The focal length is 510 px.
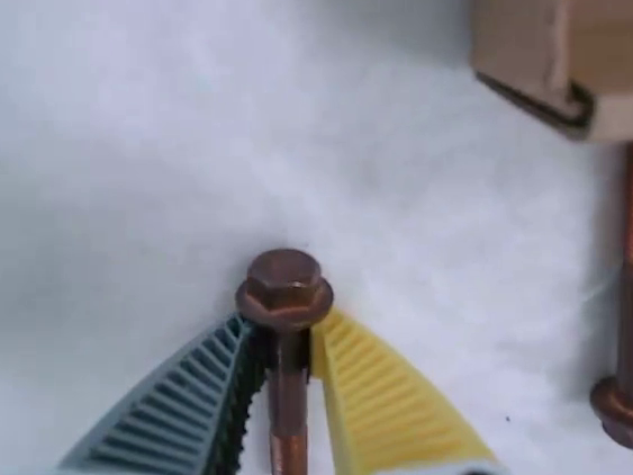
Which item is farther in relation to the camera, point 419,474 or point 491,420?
point 491,420

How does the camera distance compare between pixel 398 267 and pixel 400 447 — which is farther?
pixel 398 267

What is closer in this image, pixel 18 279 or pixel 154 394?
pixel 154 394

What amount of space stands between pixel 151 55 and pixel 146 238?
0.05m

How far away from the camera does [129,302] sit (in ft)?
0.47

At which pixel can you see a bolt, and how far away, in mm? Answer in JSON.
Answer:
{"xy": [283, 293], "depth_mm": 113}

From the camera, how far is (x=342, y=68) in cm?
11.6

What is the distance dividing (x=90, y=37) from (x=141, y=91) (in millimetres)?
16

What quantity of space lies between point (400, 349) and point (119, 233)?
0.276ft

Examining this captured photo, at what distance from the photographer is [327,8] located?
11.2cm

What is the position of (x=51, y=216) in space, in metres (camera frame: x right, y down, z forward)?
(-0.071, -0.006, 0.134)

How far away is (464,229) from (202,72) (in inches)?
2.95

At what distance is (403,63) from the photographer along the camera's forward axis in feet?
0.38

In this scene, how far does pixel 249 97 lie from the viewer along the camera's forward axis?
0.12 meters

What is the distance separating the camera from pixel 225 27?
0.11 meters

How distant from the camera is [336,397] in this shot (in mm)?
99

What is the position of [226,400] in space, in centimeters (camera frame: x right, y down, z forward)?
(-1.7, 3.0, 9.4)

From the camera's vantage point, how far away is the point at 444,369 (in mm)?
147
